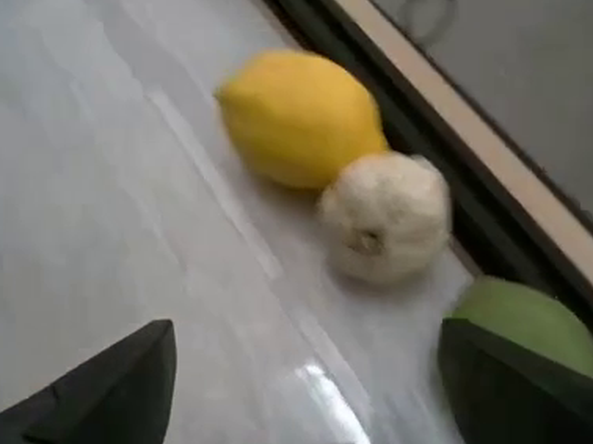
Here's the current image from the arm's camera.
1. To set a cup at the far left of the pair in the image, next to which object should it go, the yellow oval lemon seen at (301, 116) or the green round lime seen at (529, 331)?
(A) the yellow oval lemon
(B) the green round lime
(A)
2. If you scanned the image starting at its left edge, which would you reach last, the green round lime seen at (529, 331) or the yellow oval lemon seen at (301, 116)?
(A) the yellow oval lemon
(B) the green round lime
(B)
3. If y coordinates were measured upward from the bottom edge of the photo, which of the yellow oval lemon seen at (301, 116) or the green round lime seen at (529, 331) would have the larger y?
(A) the yellow oval lemon
(B) the green round lime
(A)
4. Using top-left origin pixel coordinates, which of the yellow oval lemon seen at (301, 116) or the whitish knobbly garlic bulb seen at (388, 218) has the maximum vertical coordinate?
(A) the yellow oval lemon
(B) the whitish knobbly garlic bulb
(B)
5. Which way does the whitish knobbly garlic bulb seen at (388, 218) travel if it's shoved inward, toward the photo's middle, right or left?
(A) right
(B) left
(B)
